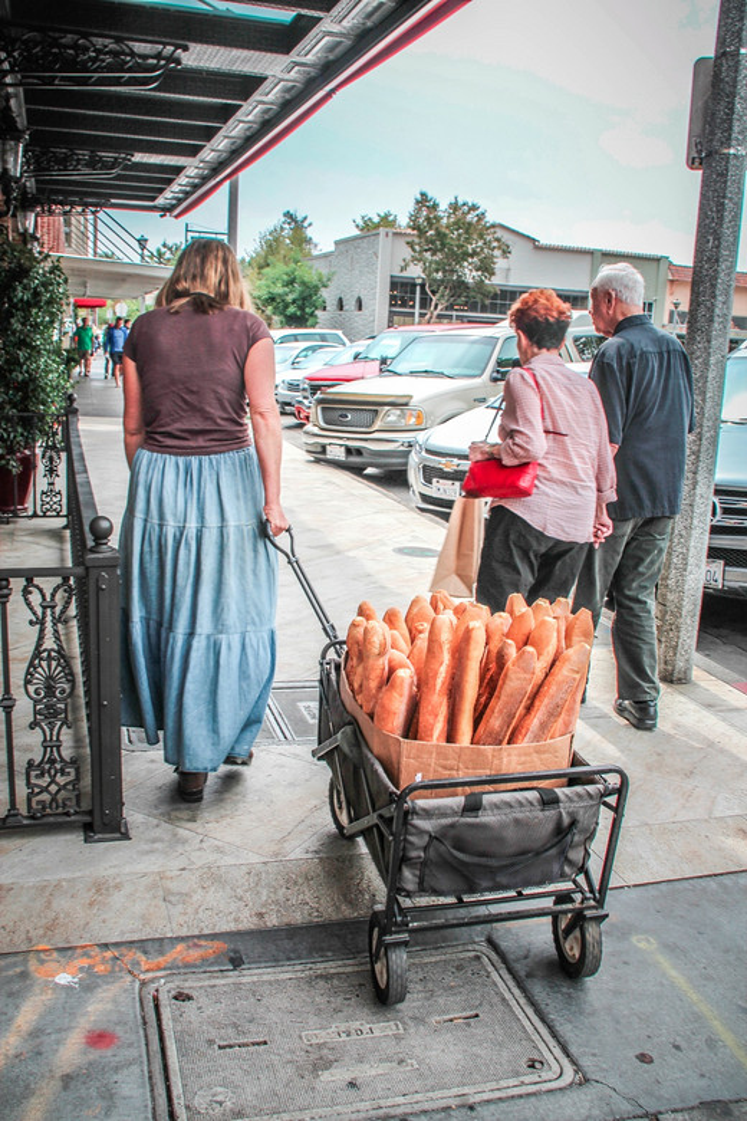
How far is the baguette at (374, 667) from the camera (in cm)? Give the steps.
Opposite edges: (378, 620), (369, 715)
Physical size ≈ 28.8 cm
Size in the image = √((378 - 369)² + (715 - 620)²) = 95 px
Focal length ≈ 940 px
Distance = focal length × physical size / size in the image = 940 × 28.8 / 95 = 285.0 cm
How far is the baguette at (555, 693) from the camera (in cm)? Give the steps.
Opposite edges: (587, 645), (526, 744)
Physical size ≈ 33.8 cm
Size in the image = √((587 - 526)² + (744 - 645)²) = 116 px
Distance = focal length × physical size / size in the image = 940 × 33.8 / 116 = 273.9 cm
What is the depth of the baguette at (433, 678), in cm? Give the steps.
Opposite edges: (440, 614), (430, 742)
Physical size ≈ 37.0 cm
Size in the image = √((440 - 430)² + (742 - 614)²) = 128 px
Distance = focal length × physical size / size in the image = 940 × 37.0 / 128 = 271.7 cm
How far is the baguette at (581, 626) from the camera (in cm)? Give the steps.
Opposite edges: (582, 608), (582, 642)
Physical size ≈ 10.9 cm
Size in the image = 642 - 608 = 34 px
Distance = focal length × physical size / size in the image = 940 × 10.9 / 34 = 301.4 cm
